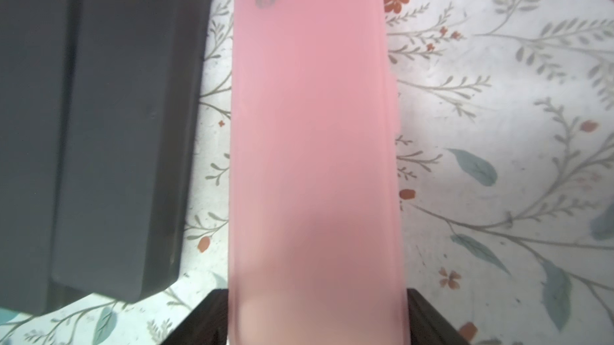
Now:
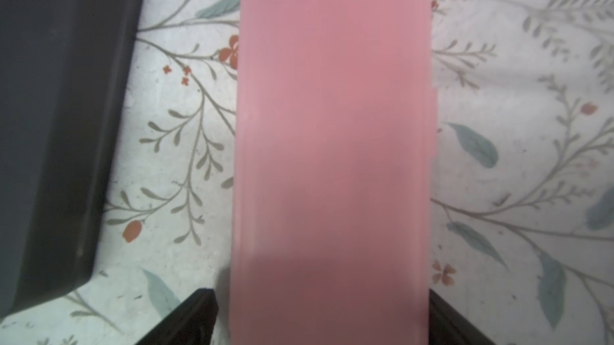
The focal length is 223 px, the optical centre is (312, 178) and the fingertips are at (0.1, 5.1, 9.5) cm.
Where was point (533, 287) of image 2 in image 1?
[537, 293]
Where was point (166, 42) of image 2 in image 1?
[220, 103]
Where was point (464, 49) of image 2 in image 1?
[460, 83]
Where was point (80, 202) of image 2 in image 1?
[171, 225]
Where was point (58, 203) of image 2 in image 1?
[160, 227]
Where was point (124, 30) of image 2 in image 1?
[191, 98]
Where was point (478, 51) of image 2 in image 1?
[473, 84]
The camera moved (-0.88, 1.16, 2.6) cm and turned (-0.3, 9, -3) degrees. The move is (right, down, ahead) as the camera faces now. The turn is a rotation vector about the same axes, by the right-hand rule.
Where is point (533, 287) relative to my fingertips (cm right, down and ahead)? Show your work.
In image 1: (537, 293)
Lens distortion: small
With the camera's turn undone = (537, 293) rotated by (0.3, -9, 3) degrees = (470, 287)
Disparity in x = 470 − 533 = -63 px
Pixels from centre = 470 − 312 = 158 px
Depth = (focal length × move right − pixels from centre × move ahead) / disparity = (223 × (-0.88) − 158 × 2.6) / (-63) = (-196.24 − 410.8) / (-63) = -607.04 / (-63) = 9.6 cm
Right of the camera ≈ 9.6 cm
Down from the camera ≈ 4.5 cm
From the fingertips = (right, down, depth) − fingertips = (9.6, 4.5, 9.6) − (0.1, 5.1, 9.5) = (9.5, -0.6, 0.1) cm
Between the fingers? no
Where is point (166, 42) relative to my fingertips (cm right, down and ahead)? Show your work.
In image 1: (220, 103)
Lens distortion: small
With the camera's turn undone = (220, 103) rotated by (0.3, -9, 3) degrees = (180, 89)
Disparity in y = 89 − 42 = 47 px
Pixels from centre = 89 − 178 = -89 px
Depth = (focal length × move down − pixels from centre × move ahead) / disparity = (223 × 1.16 − (-89) × 2.6) / 47 = (258.68 − (-231.4)) / 47 = 490.08 / 47 = 10.4 cm
Right of the camera ≈ -6.8 cm
Down from the camera ≈ -5.9 cm
From the fingertips = (right, down, depth) − fingertips = (-6.8, -5.9, 10.4) − (0.1, 5.1, 9.5) = (-6.9, -11.0, 0.9) cm
Between the fingers? no
